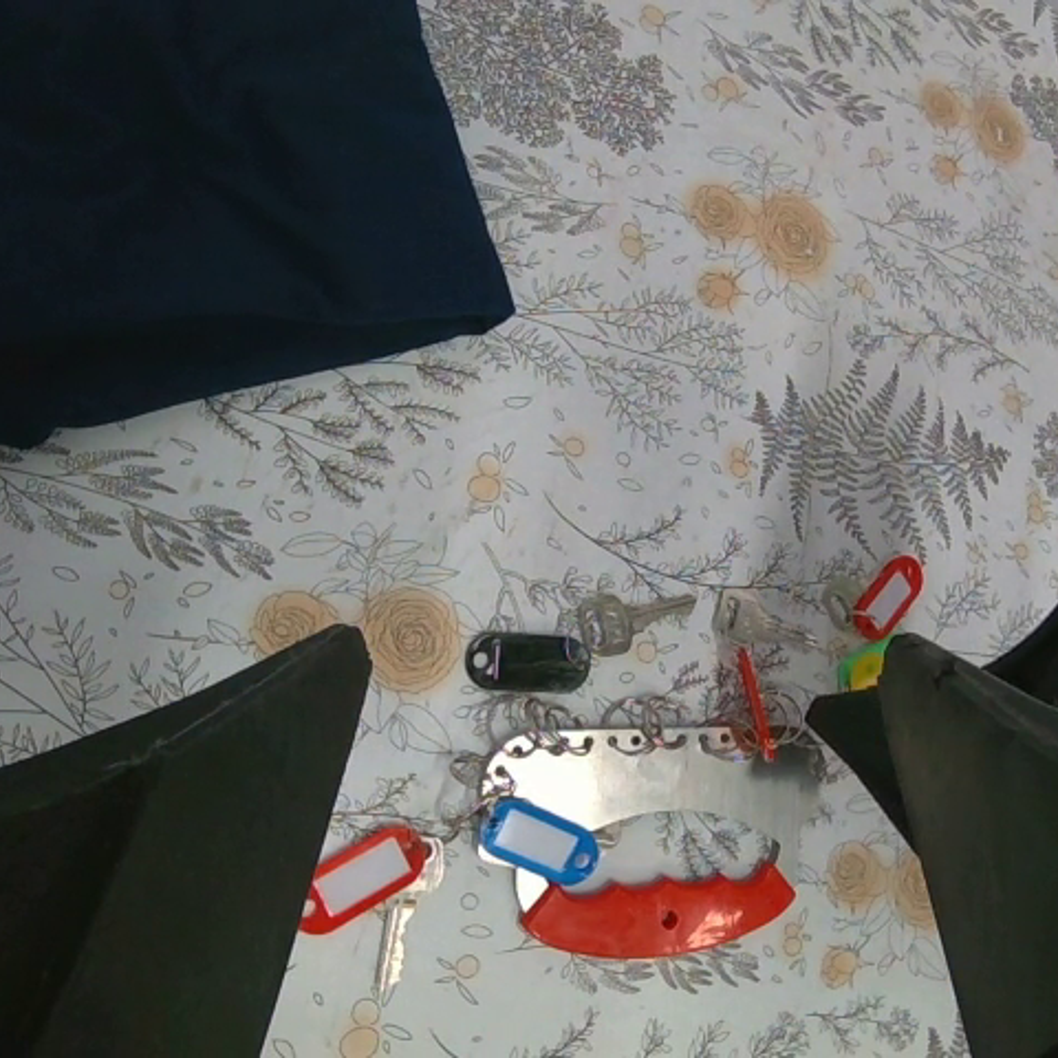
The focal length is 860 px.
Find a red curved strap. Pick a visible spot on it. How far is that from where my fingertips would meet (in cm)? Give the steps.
Where the fingertips would meet: pixel (611, 648), depth ≈ 14.9 cm
Red curved strap: pixel (651, 907), depth ≈ 33.4 cm
Forward = object depth - fingertip depth = 33.4 - 14.9 = 18.5 cm
Right of the fingertips ≈ 1.1 cm
Down from the fingertips ≈ 12.5 cm
Distance = √(forward² + right² + down²) = √(18.5² + 1.1² + 12.5²) = 22.4 cm
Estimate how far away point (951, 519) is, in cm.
42.9
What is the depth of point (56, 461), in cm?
27.9
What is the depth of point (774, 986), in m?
0.356
